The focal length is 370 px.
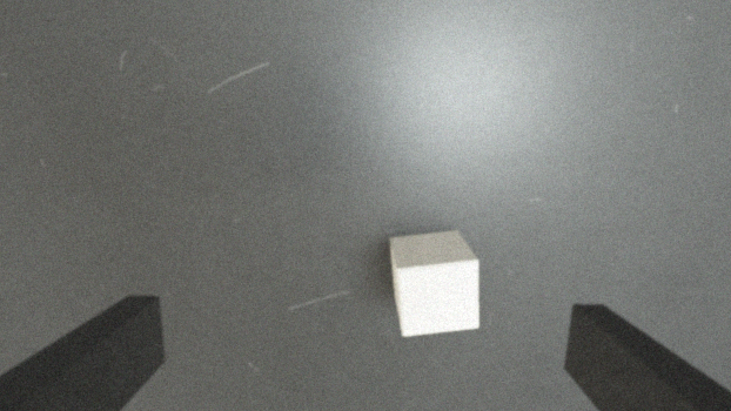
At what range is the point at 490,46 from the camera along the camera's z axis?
16.0 cm

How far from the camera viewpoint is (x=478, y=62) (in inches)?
6.37

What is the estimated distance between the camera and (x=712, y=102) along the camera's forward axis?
171 mm

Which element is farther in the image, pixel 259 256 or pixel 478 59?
pixel 259 256

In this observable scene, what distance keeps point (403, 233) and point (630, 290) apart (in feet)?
0.436

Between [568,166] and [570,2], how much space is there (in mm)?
71

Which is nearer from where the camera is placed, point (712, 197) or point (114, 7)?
point (114, 7)

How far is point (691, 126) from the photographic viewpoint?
0.570 feet

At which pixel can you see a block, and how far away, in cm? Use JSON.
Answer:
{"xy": [435, 282], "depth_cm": 15.8}

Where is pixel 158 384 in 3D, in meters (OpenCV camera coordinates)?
(-0.120, 0.104, 0.214)

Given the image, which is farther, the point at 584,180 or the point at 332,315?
the point at 332,315

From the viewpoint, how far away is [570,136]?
17.4 centimetres

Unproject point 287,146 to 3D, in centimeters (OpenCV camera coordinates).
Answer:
(-3.6, -2.7, 17.1)

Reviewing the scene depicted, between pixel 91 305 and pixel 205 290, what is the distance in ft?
0.199

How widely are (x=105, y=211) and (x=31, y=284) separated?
60mm

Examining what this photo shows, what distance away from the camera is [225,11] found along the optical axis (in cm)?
15.2

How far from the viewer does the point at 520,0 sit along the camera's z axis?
154mm

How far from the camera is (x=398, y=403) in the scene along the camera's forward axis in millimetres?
225
